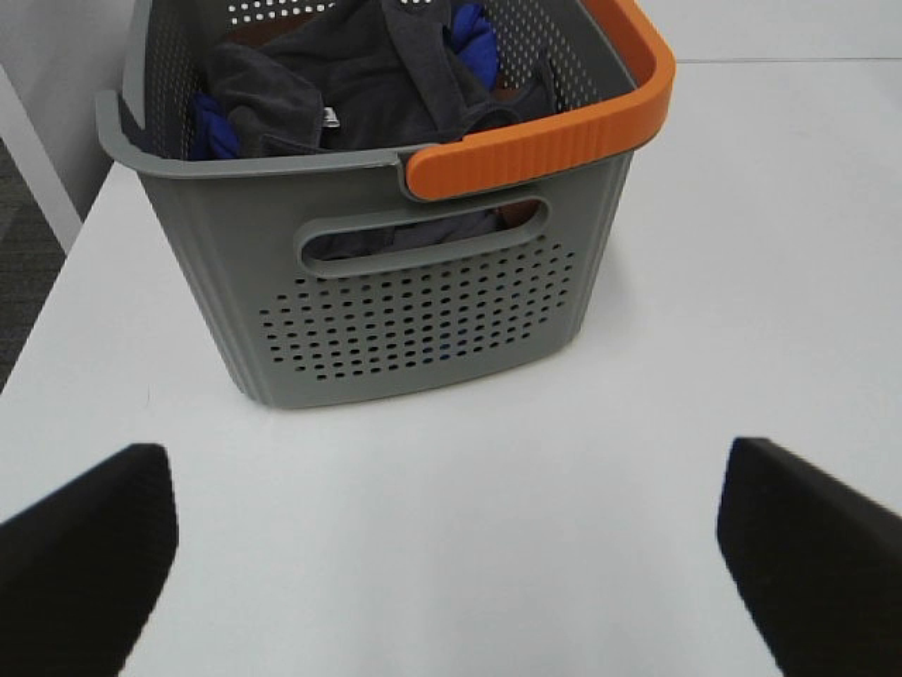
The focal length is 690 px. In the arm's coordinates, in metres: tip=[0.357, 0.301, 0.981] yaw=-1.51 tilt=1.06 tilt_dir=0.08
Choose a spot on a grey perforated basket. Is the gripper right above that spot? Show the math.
Grey perforated basket: pixel (423, 318)
Going straight down, the gripper lands: below the picture
Error right in the picture ~ -0.014 m
Error up in the picture ~ 0.181 m
Picture right, in the arm's axes = (cos(yaw), sin(yaw)) = (cos(-1.51), sin(-1.51)) = (0.061, -0.998)
Picture up, in the arm's axes = (-sin(yaw), cos(yaw)) = (0.998, 0.061)
Move = error right * picture right + error up * picture up = -0.014 * (0.061, -0.998) + 0.181 * (0.998, 0.061) = (0.180, 0.025) m
Target = tip + move = (0.357, 0.301) + (0.180, 0.025) = (0.537, 0.326) m
Length of the move = sqrt(0.180**2 + 0.025**2) = 0.182 m
Lined up (within 0.02 m)? 0.182 >= 0.02, so no
